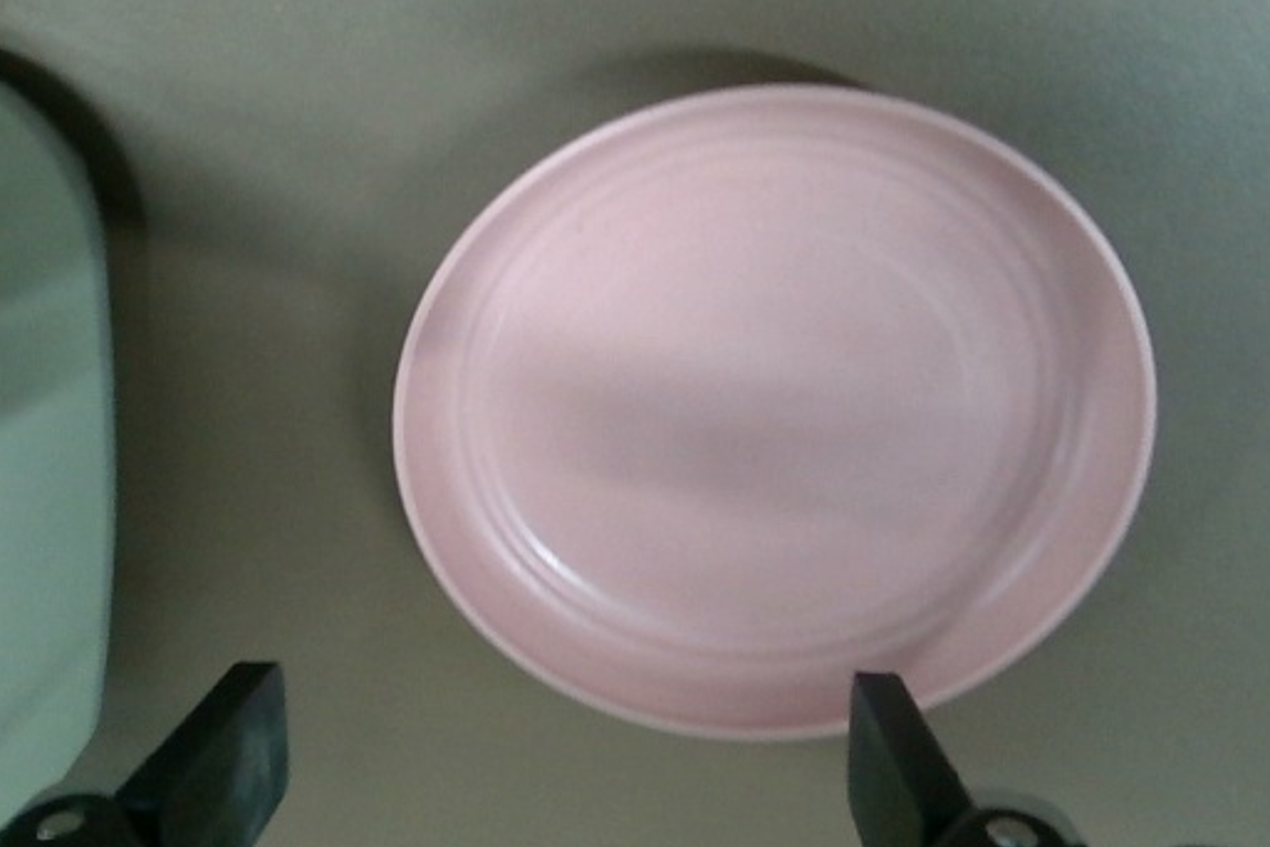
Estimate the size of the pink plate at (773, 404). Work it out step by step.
Physical size ≈ 19.9 cm
Edge pixels: (392, 413), (1154, 413)
Apparent size = 1154 - 392 = 762 px
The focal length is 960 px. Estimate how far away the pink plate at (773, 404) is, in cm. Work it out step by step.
Depth = focal length × physical size / apparent size = 960 × 19.9 / 762 = 25.1 cm
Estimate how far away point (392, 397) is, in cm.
27.9
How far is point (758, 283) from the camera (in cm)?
25.7
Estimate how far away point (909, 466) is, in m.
0.278
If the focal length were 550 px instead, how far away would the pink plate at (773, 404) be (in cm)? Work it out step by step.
Depth = focal length × physical size / apparent size = 550 × 19.9 / 762 = 14.4 cm
